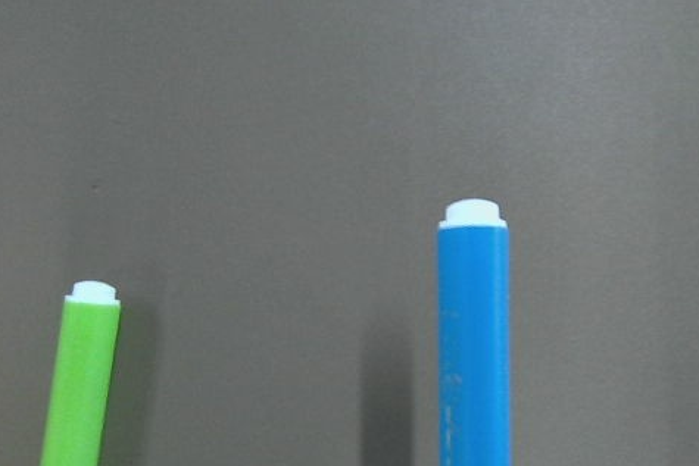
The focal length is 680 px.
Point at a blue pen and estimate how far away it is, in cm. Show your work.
Position in the image: (471, 233)
Endpoints: (440, 404), (508, 404)
Size in the image = 508 − 440 = 68 px
Physical size ≈ 1.3 cm
Distance from the camera = focal length × physical size ÷ size in the image = 680 × 1.3 ÷ 68 = 13.0 cm
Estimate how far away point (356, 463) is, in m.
0.200
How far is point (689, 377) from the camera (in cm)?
20.4
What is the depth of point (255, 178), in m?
0.204
